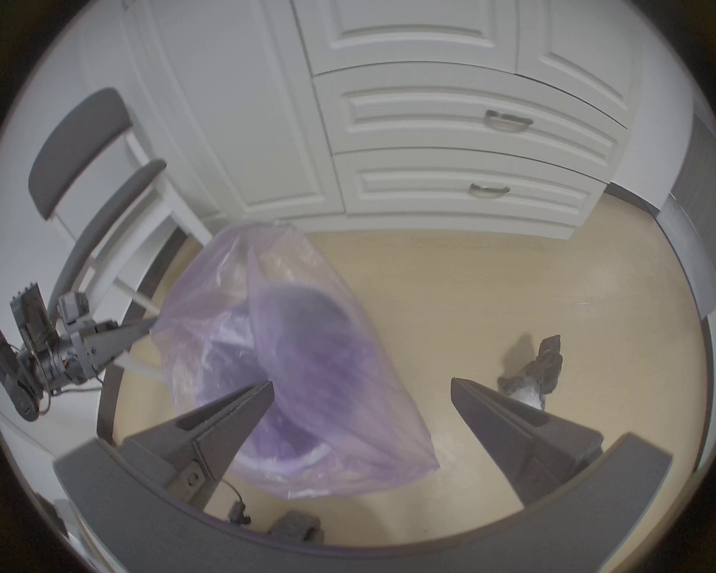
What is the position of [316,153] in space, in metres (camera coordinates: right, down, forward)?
(-0.103, -0.327, 0.410)

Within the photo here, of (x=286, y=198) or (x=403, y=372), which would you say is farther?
(x=286, y=198)

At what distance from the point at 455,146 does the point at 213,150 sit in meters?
0.629

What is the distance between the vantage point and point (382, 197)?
19.78 inches

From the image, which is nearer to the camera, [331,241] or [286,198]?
[286,198]

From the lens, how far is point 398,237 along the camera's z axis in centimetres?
58.9

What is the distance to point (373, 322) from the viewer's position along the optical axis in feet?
1.499

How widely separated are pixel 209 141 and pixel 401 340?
2.390ft

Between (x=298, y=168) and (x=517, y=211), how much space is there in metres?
0.625

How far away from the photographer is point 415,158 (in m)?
0.392

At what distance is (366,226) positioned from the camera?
0.613 m

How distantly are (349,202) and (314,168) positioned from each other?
137 mm

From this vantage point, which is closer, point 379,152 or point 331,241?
point 379,152

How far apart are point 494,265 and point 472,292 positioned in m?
0.125

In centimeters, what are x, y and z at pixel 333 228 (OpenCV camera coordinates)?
(-8.5, -19.9, 63.9)

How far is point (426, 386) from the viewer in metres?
0.360

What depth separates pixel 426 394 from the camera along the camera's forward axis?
35.1 centimetres

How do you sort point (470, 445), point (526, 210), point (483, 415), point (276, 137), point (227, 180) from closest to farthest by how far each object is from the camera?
point (483, 415)
point (470, 445)
point (276, 137)
point (526, 210)
point (227, 180)

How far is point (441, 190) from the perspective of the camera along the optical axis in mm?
450

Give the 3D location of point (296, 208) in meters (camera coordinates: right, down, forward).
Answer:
(-0.195, -0.248, 0.571)

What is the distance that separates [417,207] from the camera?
20.12 inches

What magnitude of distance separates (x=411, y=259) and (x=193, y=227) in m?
0.532

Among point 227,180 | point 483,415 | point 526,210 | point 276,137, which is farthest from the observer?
point 227,180
